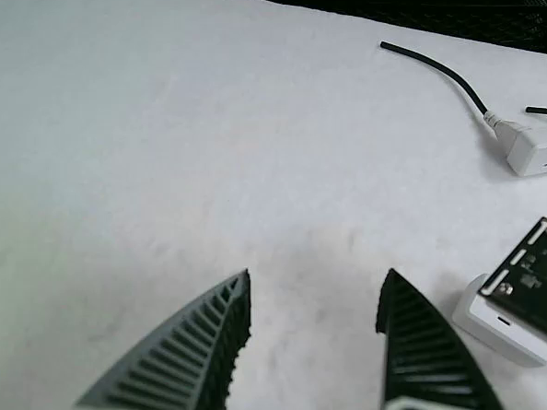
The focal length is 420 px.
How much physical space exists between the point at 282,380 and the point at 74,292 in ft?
0.377

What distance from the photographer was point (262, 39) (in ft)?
1.090

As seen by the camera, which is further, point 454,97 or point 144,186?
point 454,97

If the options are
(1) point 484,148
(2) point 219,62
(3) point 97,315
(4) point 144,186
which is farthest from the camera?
(2) point 219,62

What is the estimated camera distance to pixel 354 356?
20.8cm

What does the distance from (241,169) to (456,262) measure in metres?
0.136

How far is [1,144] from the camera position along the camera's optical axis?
264mm

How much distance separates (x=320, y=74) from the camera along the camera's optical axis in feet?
1.027

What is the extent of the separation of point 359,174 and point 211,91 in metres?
0.121

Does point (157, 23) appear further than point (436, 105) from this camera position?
Yes

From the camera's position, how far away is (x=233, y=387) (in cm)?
19.6

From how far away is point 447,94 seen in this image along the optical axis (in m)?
0.309

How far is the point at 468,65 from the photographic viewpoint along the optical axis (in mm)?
325

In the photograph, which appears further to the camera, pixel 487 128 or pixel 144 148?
pixel 487 128

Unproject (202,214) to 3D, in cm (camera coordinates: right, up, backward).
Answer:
(-4.2, -0.5, -24.5)

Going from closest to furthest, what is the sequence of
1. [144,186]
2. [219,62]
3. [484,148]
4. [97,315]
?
[97,315] < [144,186] < [484,148] < [219,62]

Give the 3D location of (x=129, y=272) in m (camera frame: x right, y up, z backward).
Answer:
(-0.077, -0.036, -0.224)

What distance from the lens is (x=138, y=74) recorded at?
30.5 centimetres

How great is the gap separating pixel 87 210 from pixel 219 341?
17.6 cm

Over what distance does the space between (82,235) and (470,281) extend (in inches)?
8.50

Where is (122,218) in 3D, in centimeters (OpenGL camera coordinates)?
(-8.7, -0.8, -24.1)

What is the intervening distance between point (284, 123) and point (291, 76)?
4.6cm

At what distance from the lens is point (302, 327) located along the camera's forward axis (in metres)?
0.213
